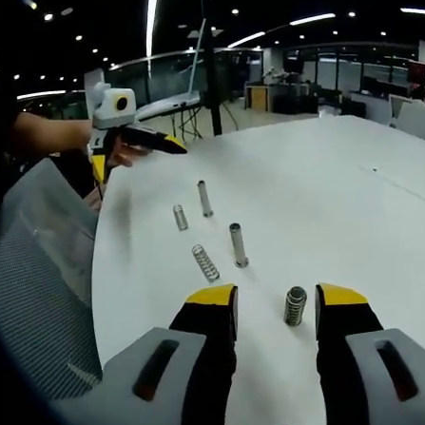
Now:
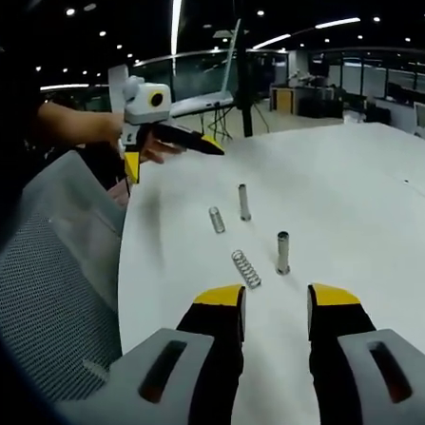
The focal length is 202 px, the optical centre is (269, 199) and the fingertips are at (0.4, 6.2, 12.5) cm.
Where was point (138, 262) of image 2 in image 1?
[110, 264]
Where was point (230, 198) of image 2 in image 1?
[194, 196]
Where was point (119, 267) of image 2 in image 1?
[92, 269]
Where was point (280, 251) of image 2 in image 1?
[234, 243]
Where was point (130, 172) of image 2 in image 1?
[97, 174]
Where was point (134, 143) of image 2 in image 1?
[101, 146]
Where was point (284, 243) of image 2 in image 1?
[237, 235]
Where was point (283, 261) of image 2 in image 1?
[240, 254]
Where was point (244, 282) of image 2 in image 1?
[205, 276]
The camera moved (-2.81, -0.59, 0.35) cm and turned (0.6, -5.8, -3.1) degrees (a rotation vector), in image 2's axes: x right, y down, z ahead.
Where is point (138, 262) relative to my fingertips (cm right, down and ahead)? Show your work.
In image 1: (110, 264)
Lens distortion: too large to triangulate
Depth by eye ≈ 23.0 cm
Right of the camera ≈ -18.4 cm
Down from the camera ≈ 8.9 cm
From the fingertips = (right, down, depth) − fingertips = (-18.4, 8.9, 23.0) − (0.4, 6.2, 12.5) = (-18.8, 2.7, 10.5) cm
Is that point where the fingertips would close? no
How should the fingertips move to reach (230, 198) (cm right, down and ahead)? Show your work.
In image 1: (194, 196)
Lens distortion: too large to triangulate
Depth by eye ≈ 36.3 cm
Right of the camera = (x − centre x) × depth / focal length = (230 − 269) × 36.3 / 202 = -7.0 cm
Down from the camera = (y − centre y) × depth / focal length = (198 − 199) × 36.3 / 202 = -0.2 cm
From the fingertips = (right, down, depth) − fingertips = (-7.0, -0.2, 36.3) − (0.4, 6.2, 12.5) = (-7.4, -6.4, 23.8) cm
Is that point where the fingertips would close? no
